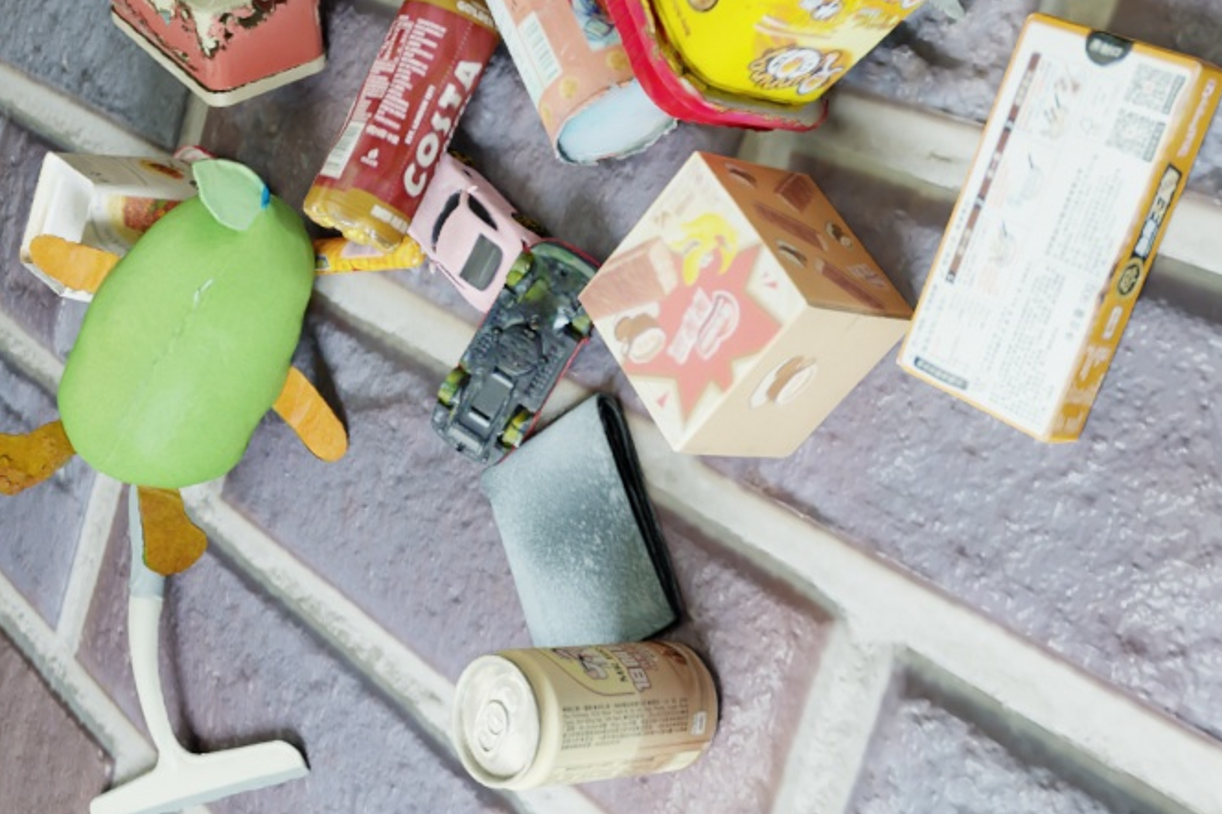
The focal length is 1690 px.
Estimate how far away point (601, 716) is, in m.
0.72
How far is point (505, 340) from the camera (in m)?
0.83
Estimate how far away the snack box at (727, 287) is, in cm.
73.5
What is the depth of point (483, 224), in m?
0.90
